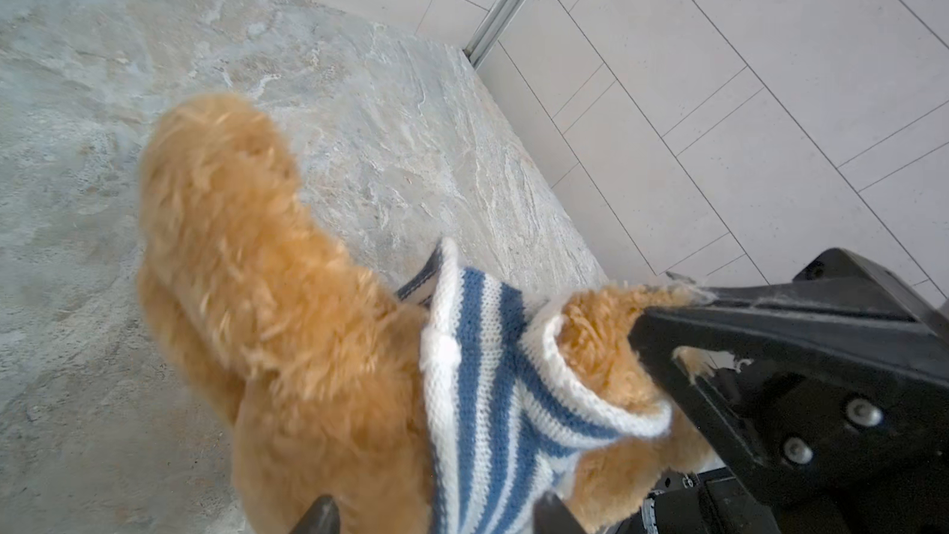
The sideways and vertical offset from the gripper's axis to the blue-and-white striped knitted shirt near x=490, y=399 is 0.7in right and 0.0in up.
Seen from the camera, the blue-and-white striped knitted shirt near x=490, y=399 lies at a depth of 5.0in.
